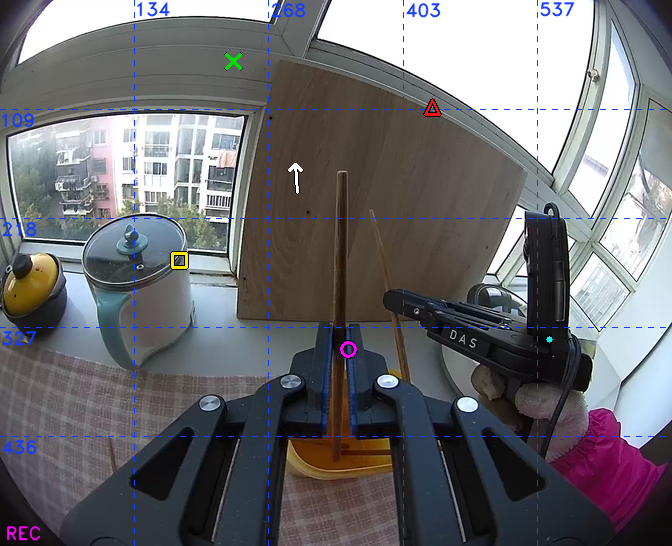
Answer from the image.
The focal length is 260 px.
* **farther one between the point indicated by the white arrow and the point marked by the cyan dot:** The point indicated by the white arrow
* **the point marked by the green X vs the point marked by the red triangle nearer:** The point marked by the green X
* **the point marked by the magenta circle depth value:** 10cm
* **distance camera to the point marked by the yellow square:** 30cm
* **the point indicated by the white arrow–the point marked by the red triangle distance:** 24cm
